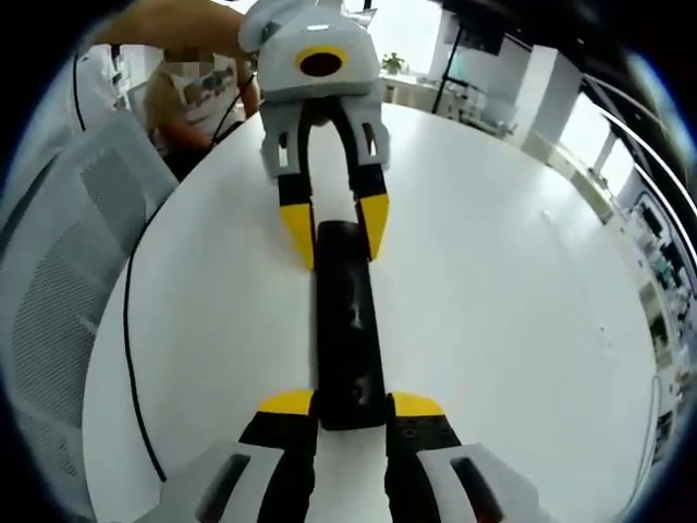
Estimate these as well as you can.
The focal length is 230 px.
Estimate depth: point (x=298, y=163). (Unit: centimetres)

approx. 14.1 cm

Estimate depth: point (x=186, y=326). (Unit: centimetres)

approx. 13.5 cm

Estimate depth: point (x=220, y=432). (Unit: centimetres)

approx. 10.2 cm

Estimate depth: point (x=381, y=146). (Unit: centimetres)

approx. 14.3 cm

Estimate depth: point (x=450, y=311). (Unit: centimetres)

approx. 16.9 cm

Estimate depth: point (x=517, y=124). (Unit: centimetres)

approx. 187.8 cm

